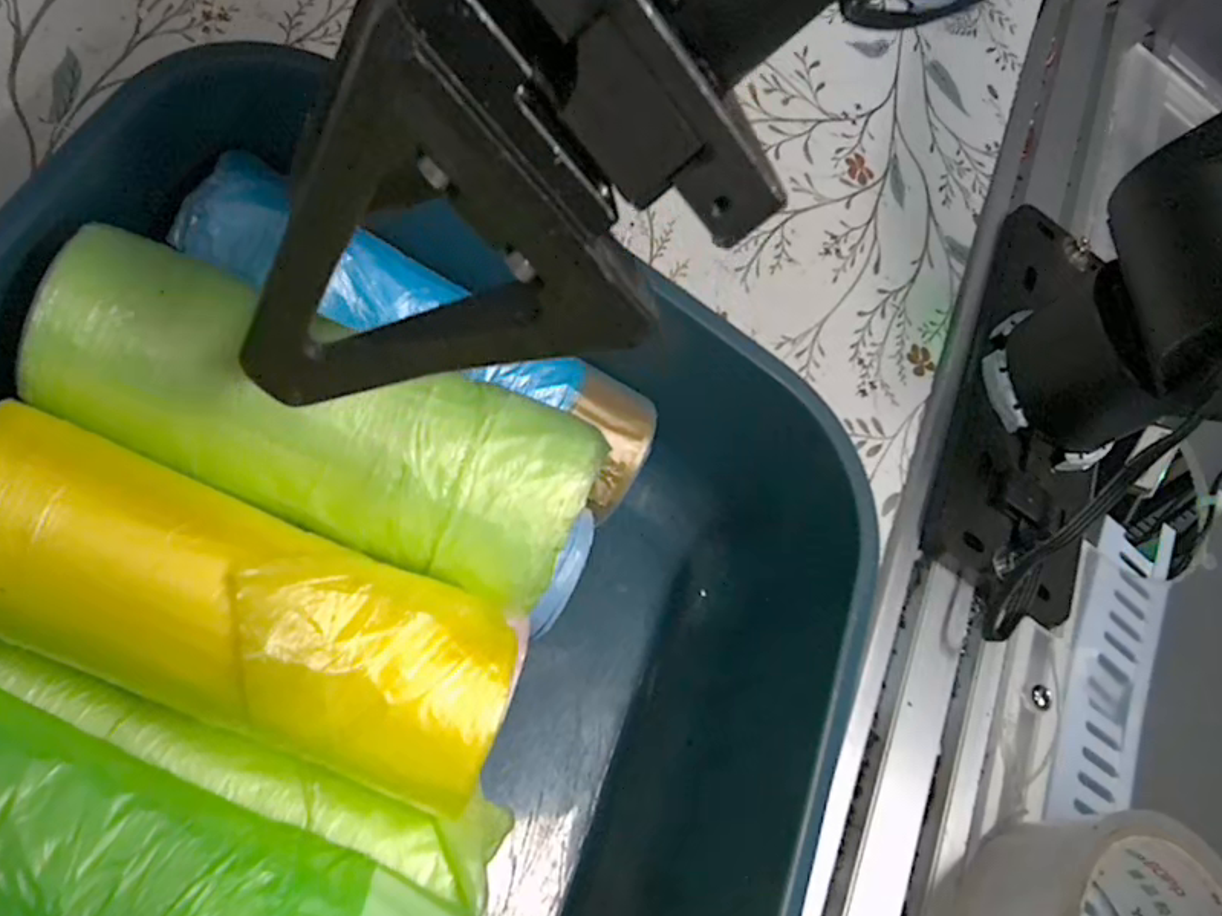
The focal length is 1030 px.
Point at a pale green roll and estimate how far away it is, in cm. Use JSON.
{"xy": [424, 846], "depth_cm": 23.9}
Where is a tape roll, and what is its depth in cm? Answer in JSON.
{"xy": [1127, 866], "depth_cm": 36.2}
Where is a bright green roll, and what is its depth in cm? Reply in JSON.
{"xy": [433, 471], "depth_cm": 24.2}
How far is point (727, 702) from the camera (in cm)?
32.4
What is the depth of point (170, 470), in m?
0.232
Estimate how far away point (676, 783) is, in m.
0.319
